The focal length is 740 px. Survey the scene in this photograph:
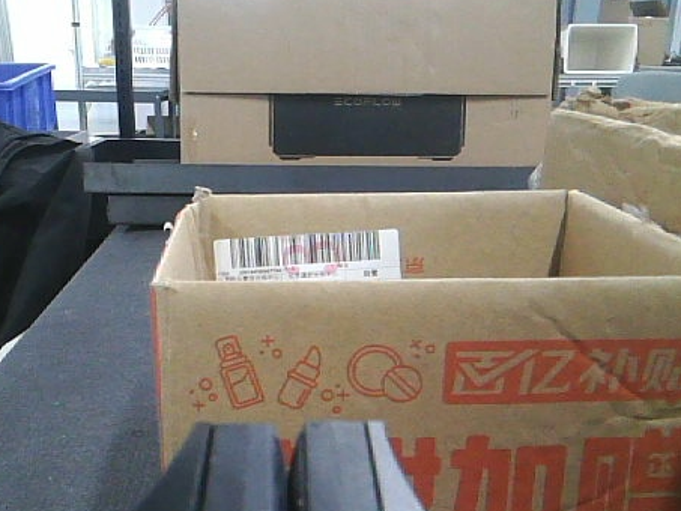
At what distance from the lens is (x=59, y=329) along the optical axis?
0.603 metres

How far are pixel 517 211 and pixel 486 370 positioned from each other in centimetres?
16.5

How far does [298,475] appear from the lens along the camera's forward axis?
8.8 cm

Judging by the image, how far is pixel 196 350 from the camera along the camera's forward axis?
240 mm

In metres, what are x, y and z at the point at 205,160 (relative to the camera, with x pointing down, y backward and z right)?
(-0.120, -0.918, -0.169)

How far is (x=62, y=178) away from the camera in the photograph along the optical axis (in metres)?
0.977

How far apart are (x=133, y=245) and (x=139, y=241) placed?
13 millimetres

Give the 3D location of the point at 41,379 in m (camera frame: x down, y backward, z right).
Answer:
(0.088, -0.513, -0.212)

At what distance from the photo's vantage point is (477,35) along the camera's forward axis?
91.9cm

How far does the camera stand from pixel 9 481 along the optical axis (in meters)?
0.391

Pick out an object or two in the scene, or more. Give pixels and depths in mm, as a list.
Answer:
- plain carton (668, 173): 320 mm
- barcode label (307, 253): 377 mm
- printed carton (532, 384): 253 mm
- closed carton (367, 45): 902 mm

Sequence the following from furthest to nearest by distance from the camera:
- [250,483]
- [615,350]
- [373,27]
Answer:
1. [373,27]
2. [615,350]
3. [250,483]

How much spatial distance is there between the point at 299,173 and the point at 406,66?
0.602 ft

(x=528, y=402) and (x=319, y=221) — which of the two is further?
(x=319, y=221)

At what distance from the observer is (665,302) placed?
0.251 metres

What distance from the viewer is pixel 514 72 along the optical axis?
0.937 metres

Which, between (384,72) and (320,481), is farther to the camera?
(384,72)

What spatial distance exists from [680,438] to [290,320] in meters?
0.140
